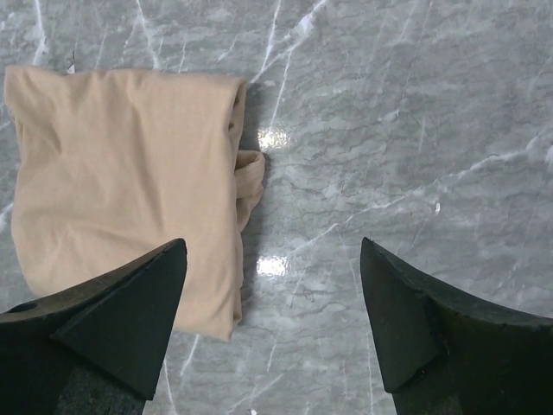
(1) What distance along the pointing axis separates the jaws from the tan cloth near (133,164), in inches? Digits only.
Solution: 5.3
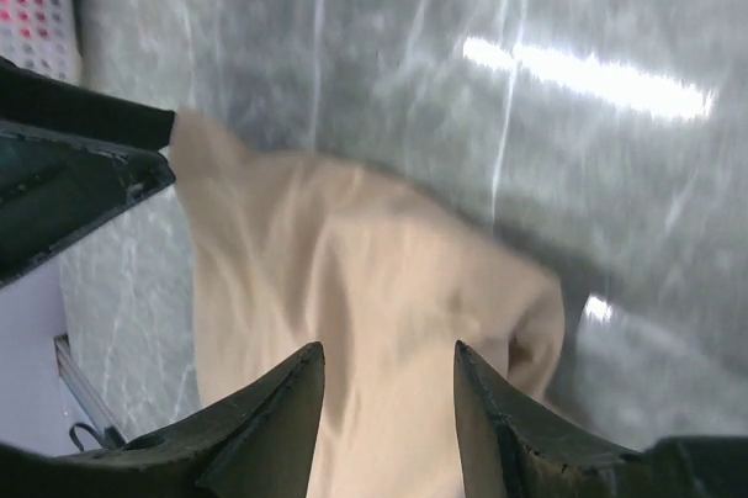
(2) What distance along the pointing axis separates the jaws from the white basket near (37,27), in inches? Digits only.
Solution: 12.2
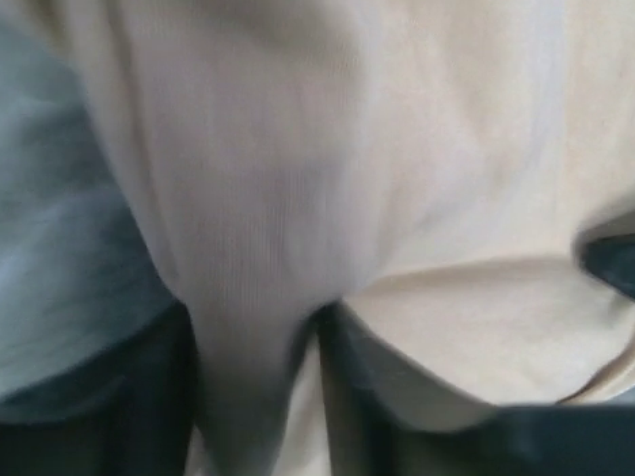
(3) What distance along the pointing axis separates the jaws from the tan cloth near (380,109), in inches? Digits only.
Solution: 0.9
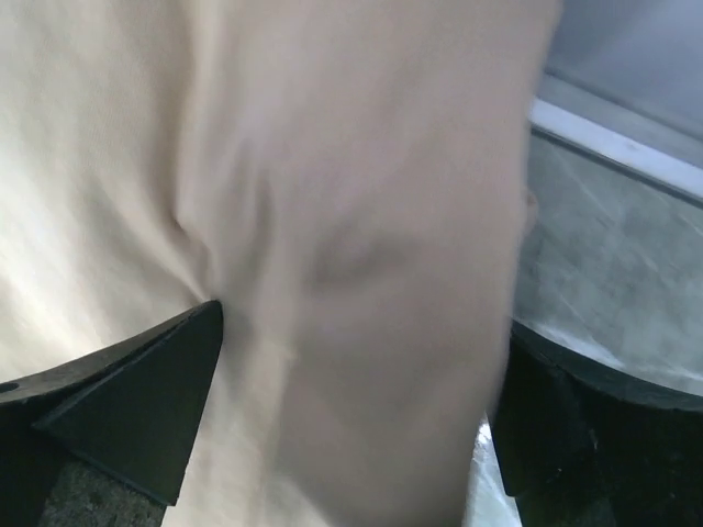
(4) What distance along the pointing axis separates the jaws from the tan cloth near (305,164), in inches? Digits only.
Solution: 1.0
